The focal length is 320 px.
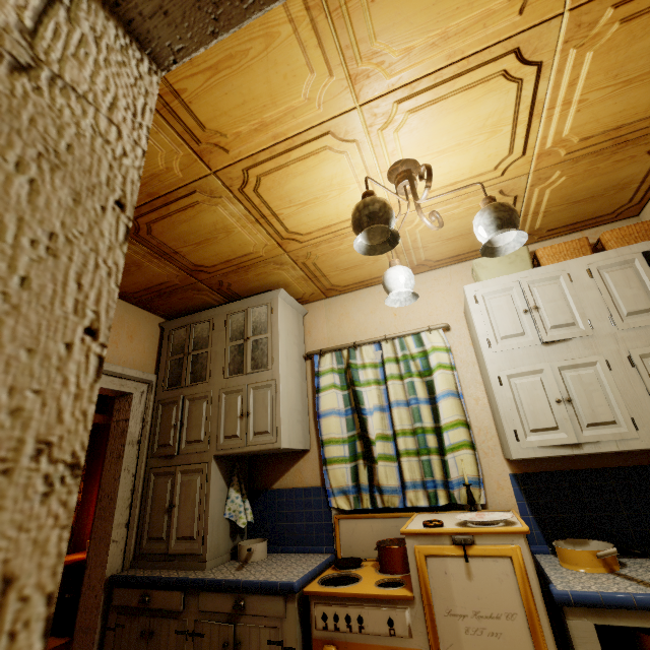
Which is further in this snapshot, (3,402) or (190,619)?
(190,619)

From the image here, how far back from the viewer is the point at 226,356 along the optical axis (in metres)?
2.80

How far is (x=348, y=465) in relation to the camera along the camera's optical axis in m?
2.56

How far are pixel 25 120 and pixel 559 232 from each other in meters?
3.09

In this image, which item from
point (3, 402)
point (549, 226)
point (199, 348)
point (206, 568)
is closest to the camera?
point (3, 402)

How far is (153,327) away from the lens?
3201 mm

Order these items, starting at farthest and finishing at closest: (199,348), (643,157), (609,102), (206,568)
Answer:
(199,348) → (206,568) → (643,157) → (609,102)

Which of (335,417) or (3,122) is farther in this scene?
(335,417)

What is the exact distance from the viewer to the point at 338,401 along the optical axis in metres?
2.76

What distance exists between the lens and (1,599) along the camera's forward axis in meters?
0.27

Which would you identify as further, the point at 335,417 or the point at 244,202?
the point at 335,417

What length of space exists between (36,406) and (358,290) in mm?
2888

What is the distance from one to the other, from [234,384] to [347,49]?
7.44 feet

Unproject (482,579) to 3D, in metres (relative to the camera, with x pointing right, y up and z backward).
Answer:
(0.76, -1.22, -1.56)

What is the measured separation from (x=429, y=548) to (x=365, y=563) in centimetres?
78

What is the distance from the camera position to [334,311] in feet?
10.3

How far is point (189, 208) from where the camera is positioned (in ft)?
6.61

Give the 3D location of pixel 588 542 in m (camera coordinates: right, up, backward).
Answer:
(1.49, -1.23, -1.83)

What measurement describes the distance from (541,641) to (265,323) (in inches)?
95.5

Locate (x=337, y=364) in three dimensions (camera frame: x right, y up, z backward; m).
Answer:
(0.11, -0.35, -2.88)

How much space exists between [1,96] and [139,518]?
309cm

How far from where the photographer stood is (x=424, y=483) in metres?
2.30

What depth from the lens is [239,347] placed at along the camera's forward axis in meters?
2.80
